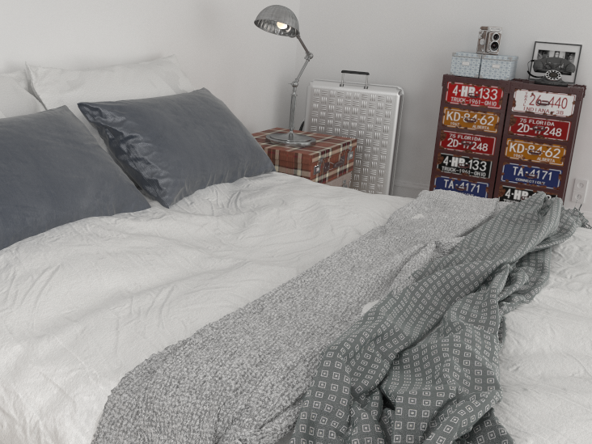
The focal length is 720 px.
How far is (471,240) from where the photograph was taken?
2288mm

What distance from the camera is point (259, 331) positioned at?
150cm

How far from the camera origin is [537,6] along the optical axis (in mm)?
4152

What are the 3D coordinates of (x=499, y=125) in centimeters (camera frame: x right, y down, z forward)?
(115, -55, 412)

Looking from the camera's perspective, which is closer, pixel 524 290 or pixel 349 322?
pixel 349 322

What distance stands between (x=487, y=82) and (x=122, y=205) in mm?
2577

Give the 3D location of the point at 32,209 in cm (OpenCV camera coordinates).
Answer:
(-70, -3, 188)

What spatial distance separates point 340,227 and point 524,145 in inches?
82.7

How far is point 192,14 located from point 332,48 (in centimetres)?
135

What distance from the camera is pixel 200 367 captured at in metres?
1.34

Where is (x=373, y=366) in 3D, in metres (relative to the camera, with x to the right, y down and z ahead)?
(0.15, 0.27, 1.37)

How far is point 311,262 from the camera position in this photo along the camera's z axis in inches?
84.2

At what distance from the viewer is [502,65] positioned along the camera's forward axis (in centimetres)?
405

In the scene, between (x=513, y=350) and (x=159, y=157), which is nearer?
(x=513, y=350)

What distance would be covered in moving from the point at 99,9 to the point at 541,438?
2452 millimetres

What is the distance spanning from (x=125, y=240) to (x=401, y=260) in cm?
77

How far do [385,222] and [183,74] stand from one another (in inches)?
52.1

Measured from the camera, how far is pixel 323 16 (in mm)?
4690

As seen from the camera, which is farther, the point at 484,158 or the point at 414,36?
the point at 414,36

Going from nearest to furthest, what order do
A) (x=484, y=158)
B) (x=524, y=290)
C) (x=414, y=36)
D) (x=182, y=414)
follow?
(x=182, y=414) → (x=524, y=290) → (x=484, y=158) → (x=414, y=36)

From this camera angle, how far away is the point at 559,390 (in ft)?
4.88

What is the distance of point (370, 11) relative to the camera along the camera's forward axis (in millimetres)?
4555

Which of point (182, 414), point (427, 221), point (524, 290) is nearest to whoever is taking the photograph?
point (182, 414)
